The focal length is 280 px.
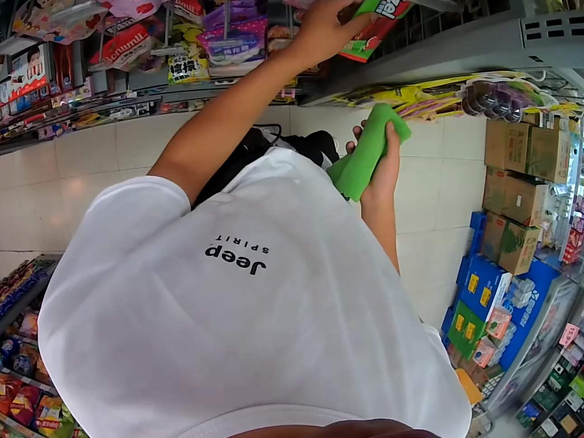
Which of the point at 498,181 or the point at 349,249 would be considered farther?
the point at 498,181

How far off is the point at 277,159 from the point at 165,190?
0.608 feet

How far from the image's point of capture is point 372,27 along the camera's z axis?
32.2cm

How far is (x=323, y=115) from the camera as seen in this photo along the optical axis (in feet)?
4.280

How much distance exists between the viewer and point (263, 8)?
50.7 centimetres

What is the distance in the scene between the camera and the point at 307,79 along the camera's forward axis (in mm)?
785

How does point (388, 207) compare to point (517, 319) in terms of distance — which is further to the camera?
point (517, 319)

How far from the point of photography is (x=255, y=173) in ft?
1.326

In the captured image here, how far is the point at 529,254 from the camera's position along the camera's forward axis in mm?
1318

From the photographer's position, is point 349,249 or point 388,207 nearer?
point 349,249

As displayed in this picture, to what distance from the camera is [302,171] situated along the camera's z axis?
41.0 cm

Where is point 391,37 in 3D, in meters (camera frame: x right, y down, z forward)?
(0.186, -0.335, 0.408)

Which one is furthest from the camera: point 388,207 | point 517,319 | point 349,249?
point 517,319

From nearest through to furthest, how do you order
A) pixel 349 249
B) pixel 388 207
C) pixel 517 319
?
pixel 349 249
pixel 388 207
pixel 517 319

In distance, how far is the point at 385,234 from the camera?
1.463 ft

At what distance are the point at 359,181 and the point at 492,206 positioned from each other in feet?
5.716

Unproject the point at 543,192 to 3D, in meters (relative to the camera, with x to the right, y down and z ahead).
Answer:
(1.669, -0.166, 1.259)

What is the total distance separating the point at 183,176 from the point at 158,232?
14.2 centimetres

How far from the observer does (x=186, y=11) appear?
0.434 metres

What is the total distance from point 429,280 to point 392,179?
175.1 centimetres

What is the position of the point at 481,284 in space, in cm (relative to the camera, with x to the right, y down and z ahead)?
(137.2, 47.7, 163.0)

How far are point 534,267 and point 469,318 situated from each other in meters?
0.643

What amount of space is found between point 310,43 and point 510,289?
200.7 cm
